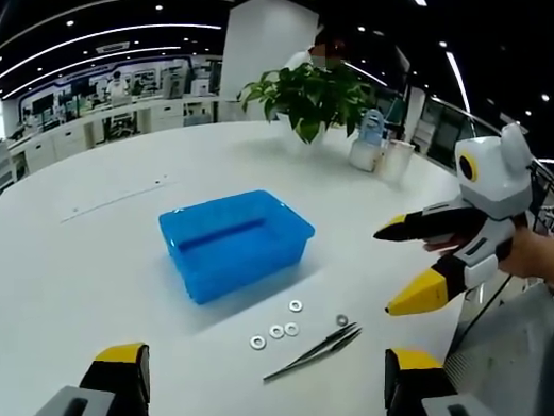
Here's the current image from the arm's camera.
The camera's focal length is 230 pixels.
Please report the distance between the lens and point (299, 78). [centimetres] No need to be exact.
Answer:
Around 55 cm.
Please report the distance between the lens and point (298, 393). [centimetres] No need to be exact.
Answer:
Around 15 cm.
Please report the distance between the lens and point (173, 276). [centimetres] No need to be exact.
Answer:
Around 25 cm.
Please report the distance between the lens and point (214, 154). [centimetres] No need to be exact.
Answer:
Around 62 cm.
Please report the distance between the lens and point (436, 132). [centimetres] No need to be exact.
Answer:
Around 375 cm.
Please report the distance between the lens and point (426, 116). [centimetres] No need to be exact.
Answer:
Around 374 cm.
